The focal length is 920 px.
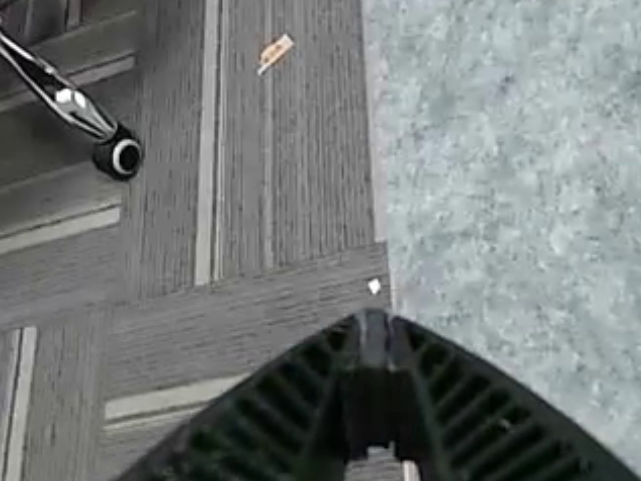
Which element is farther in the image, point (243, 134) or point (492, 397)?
point (243, 134)

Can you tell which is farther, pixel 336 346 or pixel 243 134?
pixel 243 134

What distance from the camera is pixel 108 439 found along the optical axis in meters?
0.80

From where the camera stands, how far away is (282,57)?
851 mm

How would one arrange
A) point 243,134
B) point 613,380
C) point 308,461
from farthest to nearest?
1. point 243,134
2. point 613,380
3. point 308,461

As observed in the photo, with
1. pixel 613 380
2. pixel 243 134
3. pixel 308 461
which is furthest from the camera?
pixel 243 134

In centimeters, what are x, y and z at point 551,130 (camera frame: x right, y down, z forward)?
(3.8, -1.8, 14.7)

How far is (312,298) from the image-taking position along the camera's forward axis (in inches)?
29.52

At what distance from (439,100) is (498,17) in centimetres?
1.8

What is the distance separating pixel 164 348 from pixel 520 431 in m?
0.72

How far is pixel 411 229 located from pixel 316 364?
4.5 cm

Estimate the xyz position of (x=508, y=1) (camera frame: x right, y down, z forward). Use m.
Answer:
(0.033, -0.042, 0.158)

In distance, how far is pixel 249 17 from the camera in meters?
0.89

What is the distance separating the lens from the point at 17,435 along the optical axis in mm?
854

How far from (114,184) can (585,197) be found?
0.79 meters

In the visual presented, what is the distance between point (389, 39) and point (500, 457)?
0.10 meters

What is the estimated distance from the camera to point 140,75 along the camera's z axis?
3.049ft

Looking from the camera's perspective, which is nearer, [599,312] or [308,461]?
[308,461]

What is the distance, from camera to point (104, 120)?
34.44 inches

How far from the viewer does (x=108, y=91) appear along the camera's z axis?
94.4 centimetres

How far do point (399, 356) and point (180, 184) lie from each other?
75.3cm

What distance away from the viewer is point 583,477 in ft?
0.30

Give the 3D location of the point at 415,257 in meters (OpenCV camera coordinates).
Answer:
(0.016, 0.003, 0.154)
